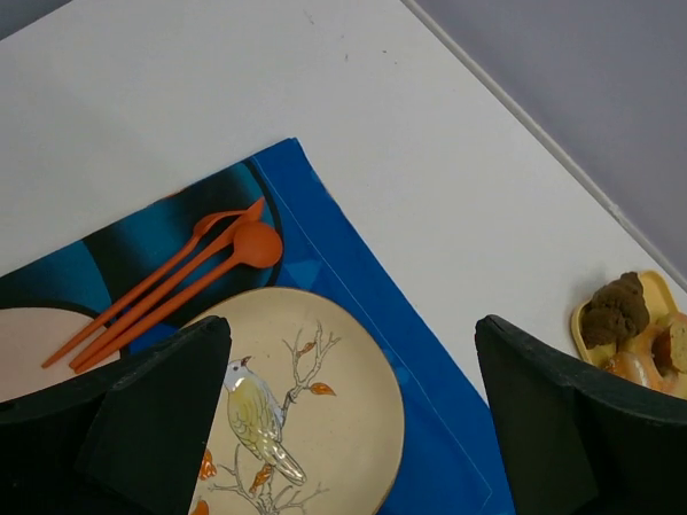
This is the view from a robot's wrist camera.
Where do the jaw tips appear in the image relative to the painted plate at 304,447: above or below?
Above
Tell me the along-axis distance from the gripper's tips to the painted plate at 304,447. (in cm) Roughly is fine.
3 centimetres
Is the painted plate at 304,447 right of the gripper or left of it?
Left
